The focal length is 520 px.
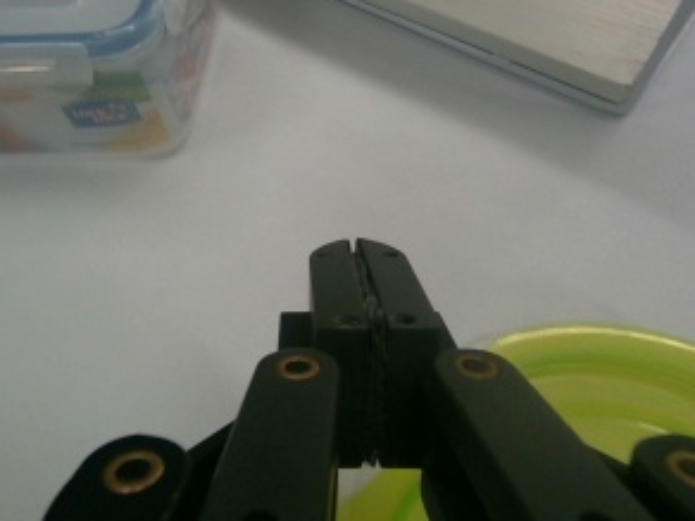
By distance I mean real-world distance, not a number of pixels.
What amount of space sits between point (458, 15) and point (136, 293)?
0.193 meters

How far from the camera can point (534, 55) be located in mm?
234

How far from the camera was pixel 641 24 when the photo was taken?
9.42 inches

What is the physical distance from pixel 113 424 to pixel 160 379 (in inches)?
0.85

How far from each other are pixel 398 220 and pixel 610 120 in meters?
0.105

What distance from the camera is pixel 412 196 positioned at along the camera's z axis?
0.215m

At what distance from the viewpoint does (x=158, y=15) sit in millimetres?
179

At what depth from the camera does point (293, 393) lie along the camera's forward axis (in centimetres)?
6.6

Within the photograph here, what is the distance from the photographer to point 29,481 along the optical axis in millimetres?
166

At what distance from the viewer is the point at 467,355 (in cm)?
7.6

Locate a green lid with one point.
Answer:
[636, 381]

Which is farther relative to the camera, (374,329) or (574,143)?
(574,143)

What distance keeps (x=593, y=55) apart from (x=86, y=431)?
0.828ft

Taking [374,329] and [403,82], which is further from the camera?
[403,82]

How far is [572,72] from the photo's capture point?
0.229 m

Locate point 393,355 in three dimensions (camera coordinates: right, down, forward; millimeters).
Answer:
(7, 15, 80)

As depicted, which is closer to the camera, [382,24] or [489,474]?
[489,474]

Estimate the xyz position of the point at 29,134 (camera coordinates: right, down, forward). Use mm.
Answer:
(-139, -55, 214)
